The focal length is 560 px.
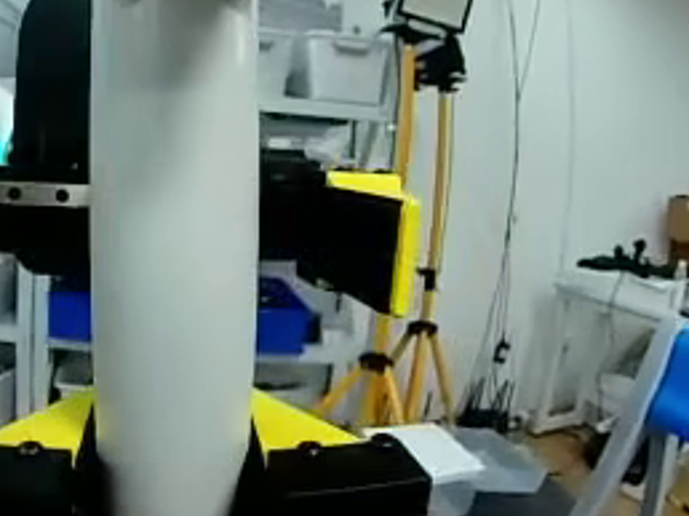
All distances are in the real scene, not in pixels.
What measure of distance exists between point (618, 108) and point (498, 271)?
1.200 m

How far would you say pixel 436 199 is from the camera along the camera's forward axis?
2.084 meters

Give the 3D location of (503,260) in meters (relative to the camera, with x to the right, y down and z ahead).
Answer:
(0.789, 0.028, 2.705)

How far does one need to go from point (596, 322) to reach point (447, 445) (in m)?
2.566

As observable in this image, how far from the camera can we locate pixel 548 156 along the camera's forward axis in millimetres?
2737

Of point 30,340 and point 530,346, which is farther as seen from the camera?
point 530,346

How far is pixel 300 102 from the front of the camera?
1.798 meters

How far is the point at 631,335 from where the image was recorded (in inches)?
116.61

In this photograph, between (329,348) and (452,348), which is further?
(452,348)

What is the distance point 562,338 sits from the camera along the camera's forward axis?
8.848 ft

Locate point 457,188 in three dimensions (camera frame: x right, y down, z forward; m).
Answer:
(0.537, -0.305, 2.584)

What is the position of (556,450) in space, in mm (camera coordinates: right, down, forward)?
(1065, 913, 2467)

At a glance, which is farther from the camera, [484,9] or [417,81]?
[484,9]

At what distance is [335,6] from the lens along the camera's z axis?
2.313m

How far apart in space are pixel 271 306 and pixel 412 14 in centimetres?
112.5

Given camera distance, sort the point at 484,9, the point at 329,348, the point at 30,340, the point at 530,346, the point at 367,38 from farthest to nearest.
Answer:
the point at 530,346 > the point at 484,9 > the point at 329,348 > the point at 367,38 > the point at 30,340

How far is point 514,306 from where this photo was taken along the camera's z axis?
2.761 meters

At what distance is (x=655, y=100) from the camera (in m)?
2.959

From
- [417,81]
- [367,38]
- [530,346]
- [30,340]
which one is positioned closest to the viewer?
[30,340]

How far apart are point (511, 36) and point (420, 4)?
1.173 metres

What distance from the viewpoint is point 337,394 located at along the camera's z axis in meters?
1.869

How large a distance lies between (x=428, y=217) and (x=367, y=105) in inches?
29.98

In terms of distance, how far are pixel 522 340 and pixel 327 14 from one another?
183.7cm
